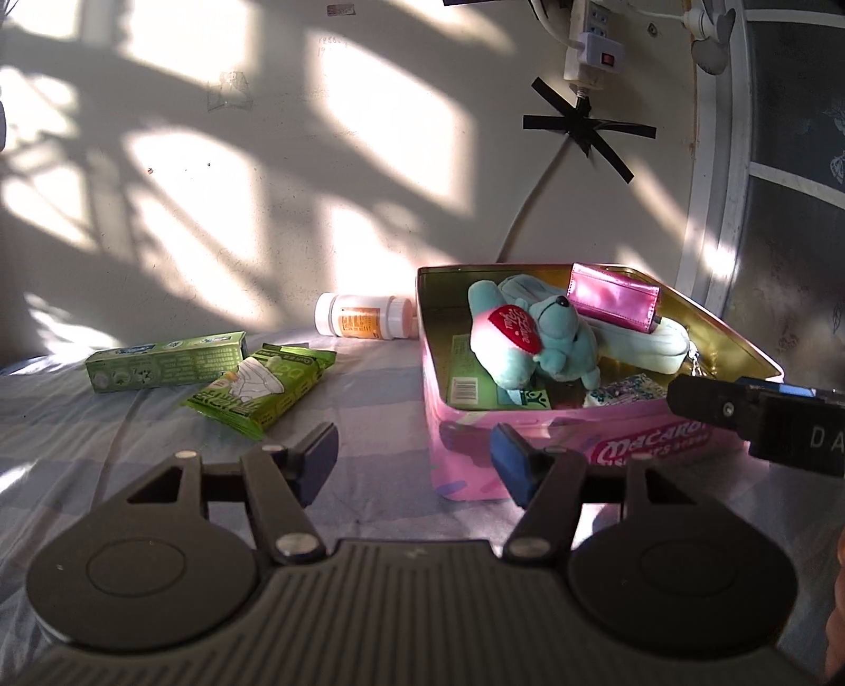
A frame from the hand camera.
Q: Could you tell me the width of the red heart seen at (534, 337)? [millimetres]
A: 43 mm
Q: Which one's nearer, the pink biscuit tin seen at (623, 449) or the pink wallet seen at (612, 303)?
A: The pink biscuit tin
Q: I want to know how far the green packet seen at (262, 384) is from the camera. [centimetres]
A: 31.9 cm
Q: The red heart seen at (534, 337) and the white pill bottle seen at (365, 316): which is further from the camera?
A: The white pill bottle
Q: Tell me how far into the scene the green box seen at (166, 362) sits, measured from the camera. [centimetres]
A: 35.0 cm
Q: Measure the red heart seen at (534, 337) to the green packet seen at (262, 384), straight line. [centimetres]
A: 22.5 cm
